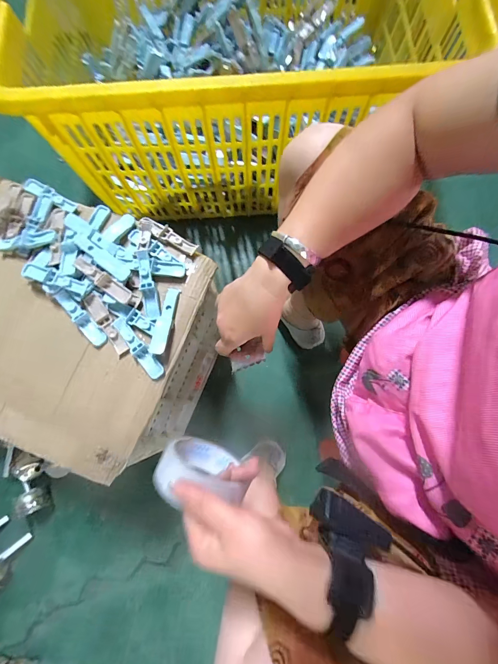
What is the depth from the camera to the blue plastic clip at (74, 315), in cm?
43.0
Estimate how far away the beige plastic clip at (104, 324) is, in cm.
42.9
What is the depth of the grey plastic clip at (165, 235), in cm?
46.0
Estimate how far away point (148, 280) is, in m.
0.420
